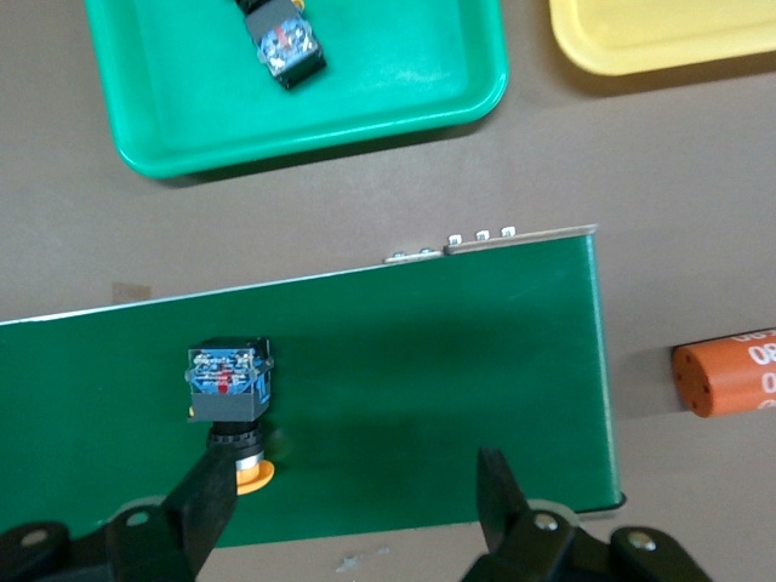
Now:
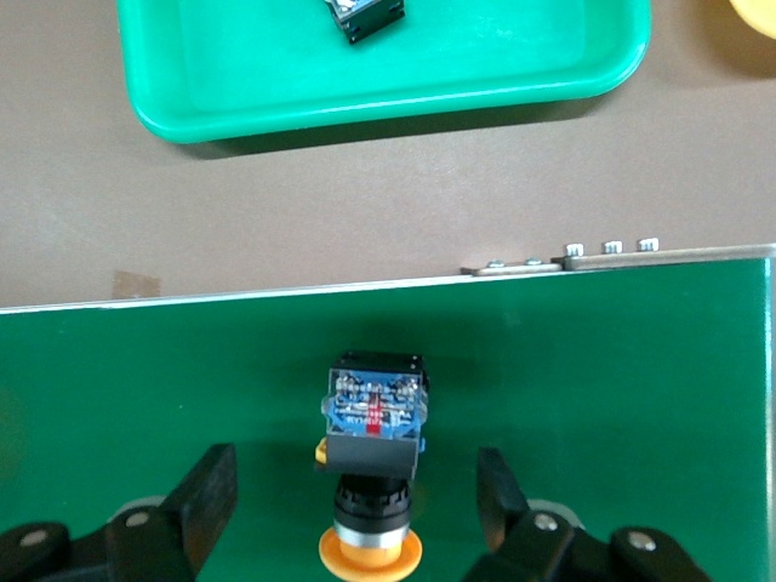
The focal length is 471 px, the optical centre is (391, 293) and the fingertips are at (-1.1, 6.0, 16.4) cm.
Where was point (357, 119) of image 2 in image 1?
[294, 150]
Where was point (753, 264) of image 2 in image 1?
[578, 241]
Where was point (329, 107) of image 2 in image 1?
[273, 141]
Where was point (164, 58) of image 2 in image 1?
[139, 111]
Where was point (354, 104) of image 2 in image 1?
[291, 140]
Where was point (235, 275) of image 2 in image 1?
[211, 279]
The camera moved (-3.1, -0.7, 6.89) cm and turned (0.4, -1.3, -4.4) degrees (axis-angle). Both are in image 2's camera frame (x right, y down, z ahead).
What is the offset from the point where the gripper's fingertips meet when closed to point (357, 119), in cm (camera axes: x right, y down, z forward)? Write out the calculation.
In image 1: (294, 150)
Lens distortion: small
Without the rotation = (294, 150) rotated by (-0.4, 1.3, 4.4) degrees = (316, 148)
Shift in x = 316 - 357 = -41 px
Pixels from centre = 316 - 391 = -75 px
Depth = (focal length * move right - pixels from centre * move ahead) / shift = (471 * (-3.1) - (-75) * 6.89) / (-41) = (-1460.1 - (-516.75)) / (-41) = -943.35 / (-41) = 23.0 cm
Right of the camera = (x - centre x) * depth / focal length = (357 - 391) * 23.0 / 471 = -1.7 cm
Down from the camera = (y - centre y) * depth / focal length = (119 - 293) * 23.0 / 471 = -8.5 cm
From the fingertips = (right, down, depth) - fingertips = (-1.7, -8.5, 23.0) - (-1.1, 6.0, 16.4) = (-0.6, -14.5, 6.6) cm
Between the fingers? no
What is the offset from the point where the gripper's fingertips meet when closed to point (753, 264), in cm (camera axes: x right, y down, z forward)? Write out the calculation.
In image 1: (578, 241)
Lens distortion: small
Without the rotation = (578, 241) rotated by (-0.4, 1.3, 4.4) degrees = (594, 259)
Shift in x = 594 - 753 = -159 px
Pixels from centre = 594 - 391 = 203 px
Depth = (focal length * move right - pixels from centre * move ahead) / shift = (471 * (-3.1) - 203 * 6.89) / (-159) = (-1460.1 - 1398.67) / (-159) = -2858.77 / (-159) = 18.0 cm
Right of the camera ~ 14.0 cm
Down from the camera ~ -1.1 cm
From the fingertips = (right, down, depth) - fingertips = (14.0, -1.1, 18.0) - (-1.1, 6.0, 16.4) = (15.1, -7.1, 1.6) cm
Between the fingers? no
